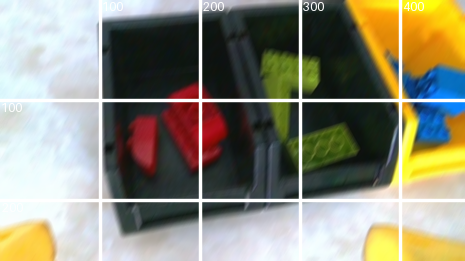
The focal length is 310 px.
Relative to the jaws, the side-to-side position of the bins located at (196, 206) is 0.9 centimetres to the left.
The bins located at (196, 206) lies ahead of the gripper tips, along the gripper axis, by 12.9 centimetres.
